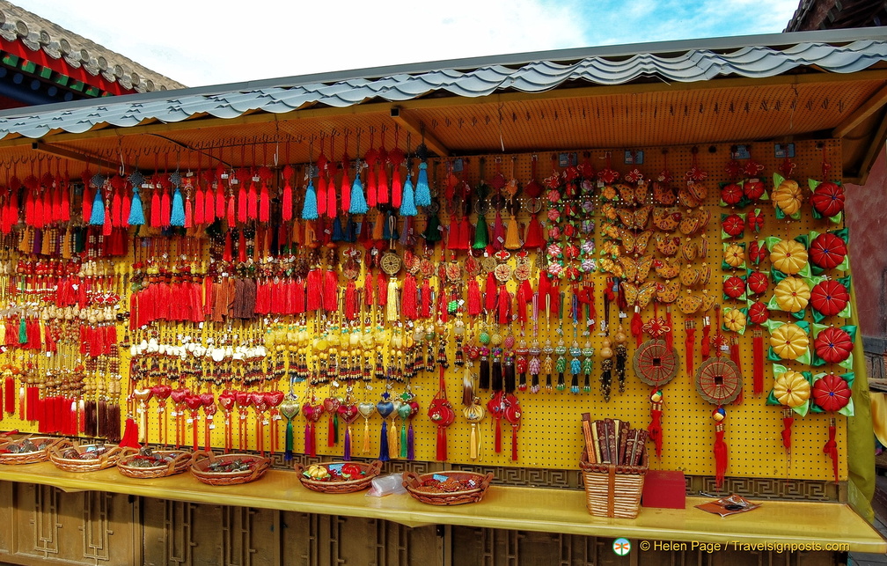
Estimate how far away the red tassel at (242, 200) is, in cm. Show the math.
Edge pixels: (243, 182), (241, 222)
Physical span ~ 20.7 cm
Span in the image = sqrt((243 - 241)**2 + (222 - 182)**2) = 40 px
Focal length ~ 660 px
Depth = focal length * physical span / span in the image = 660 * 20.7 / 40 = 341.6 cm
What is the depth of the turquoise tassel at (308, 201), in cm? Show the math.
Edge pixels: (310, 178), (310, 219)
Physical span ~ 20.7 cm
Span in the image = 219 - 178 = 41 px
Depth = focal length * physical span / span in the image = 660 * 20.7 / 41 = 333.2 cm
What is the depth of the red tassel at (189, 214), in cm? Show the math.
Edge pixels: (189, 198), (188, 227)
Physical span ~ 15.7 cm
Span in the image = sqrt((189 - 188)**2 + (227 - 198)**2) = 29 px
Depth = focal length * physical span / span in the image = 660 * 15.7 / 29 = 357.3 cm
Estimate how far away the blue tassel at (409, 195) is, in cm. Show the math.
Edge pixels: (408, 175), (408, 216)
Physical span ~ 19.5 cm
Span in the image = 216 - 175 = 41 px
Depth = focal length * physical span / span in the image = 660 * 19.5 / 41 = 313.9 cm
